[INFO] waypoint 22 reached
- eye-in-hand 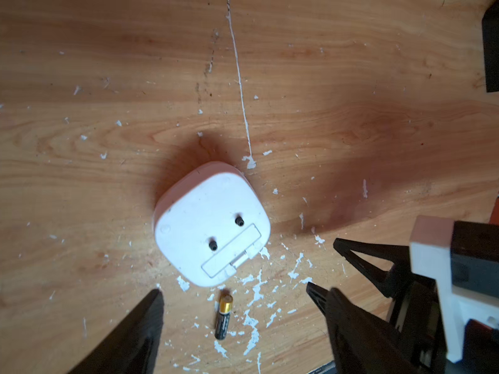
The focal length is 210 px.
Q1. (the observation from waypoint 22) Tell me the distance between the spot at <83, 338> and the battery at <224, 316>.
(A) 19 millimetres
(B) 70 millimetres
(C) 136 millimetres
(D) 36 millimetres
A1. C

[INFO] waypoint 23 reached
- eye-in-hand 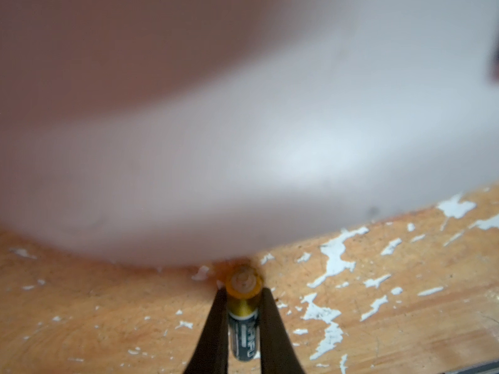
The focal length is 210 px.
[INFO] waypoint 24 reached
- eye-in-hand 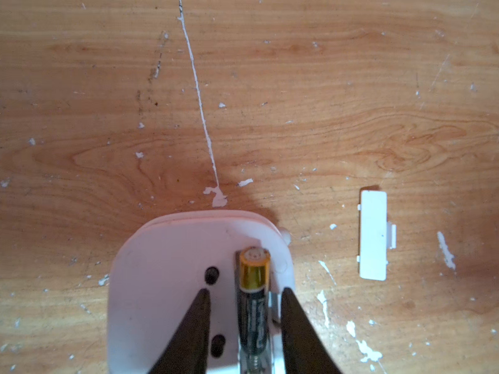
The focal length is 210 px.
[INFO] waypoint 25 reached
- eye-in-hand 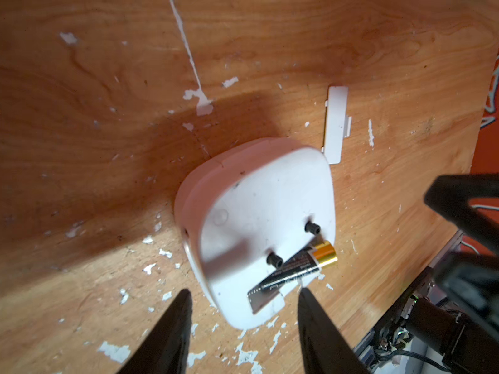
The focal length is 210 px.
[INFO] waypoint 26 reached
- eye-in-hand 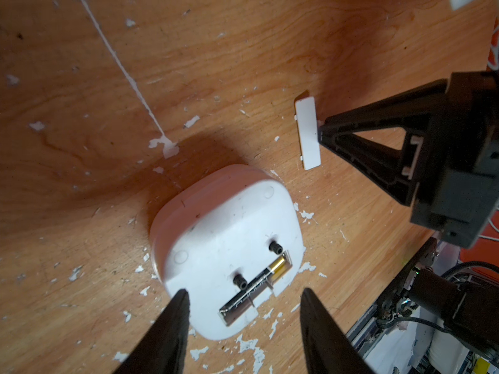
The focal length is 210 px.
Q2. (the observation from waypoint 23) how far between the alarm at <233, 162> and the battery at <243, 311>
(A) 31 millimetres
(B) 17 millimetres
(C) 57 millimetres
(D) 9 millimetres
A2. C

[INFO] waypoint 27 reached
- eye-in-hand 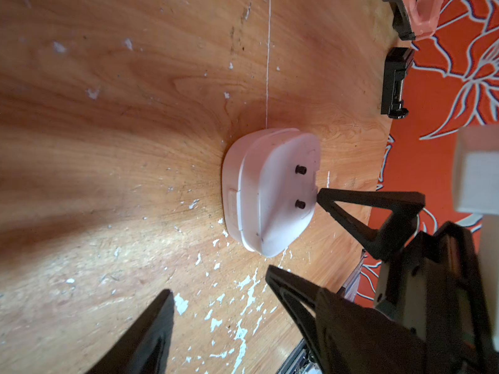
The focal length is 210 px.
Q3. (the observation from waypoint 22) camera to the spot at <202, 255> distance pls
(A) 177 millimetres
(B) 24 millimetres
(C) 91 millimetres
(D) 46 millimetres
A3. A

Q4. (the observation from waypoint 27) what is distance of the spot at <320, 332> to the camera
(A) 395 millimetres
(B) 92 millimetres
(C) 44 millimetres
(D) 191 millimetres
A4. B

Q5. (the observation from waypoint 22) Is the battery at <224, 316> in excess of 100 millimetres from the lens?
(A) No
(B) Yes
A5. B

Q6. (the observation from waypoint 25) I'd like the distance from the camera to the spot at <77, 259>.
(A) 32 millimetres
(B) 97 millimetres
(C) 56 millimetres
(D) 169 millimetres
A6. B

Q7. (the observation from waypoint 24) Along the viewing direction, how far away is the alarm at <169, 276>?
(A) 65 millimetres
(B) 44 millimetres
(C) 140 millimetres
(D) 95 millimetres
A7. D

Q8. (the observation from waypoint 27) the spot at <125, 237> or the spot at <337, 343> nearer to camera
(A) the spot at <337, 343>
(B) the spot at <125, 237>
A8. A

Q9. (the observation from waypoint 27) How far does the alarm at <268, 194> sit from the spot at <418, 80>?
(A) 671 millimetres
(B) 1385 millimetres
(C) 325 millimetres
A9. A

